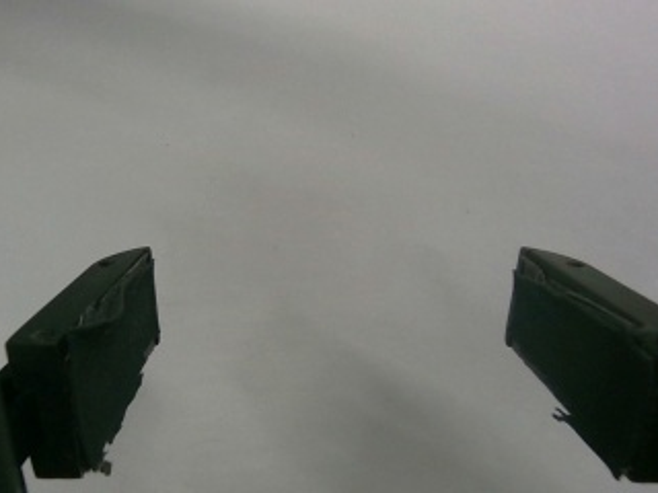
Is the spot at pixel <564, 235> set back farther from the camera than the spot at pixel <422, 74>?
no

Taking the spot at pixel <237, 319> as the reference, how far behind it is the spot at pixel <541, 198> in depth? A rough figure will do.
2in

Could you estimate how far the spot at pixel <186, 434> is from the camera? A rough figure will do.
5in

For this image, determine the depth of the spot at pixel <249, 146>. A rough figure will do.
7in

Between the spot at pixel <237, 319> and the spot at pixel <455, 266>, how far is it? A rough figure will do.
3in

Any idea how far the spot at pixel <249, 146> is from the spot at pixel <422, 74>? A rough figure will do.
4in

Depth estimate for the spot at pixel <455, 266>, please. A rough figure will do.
6in

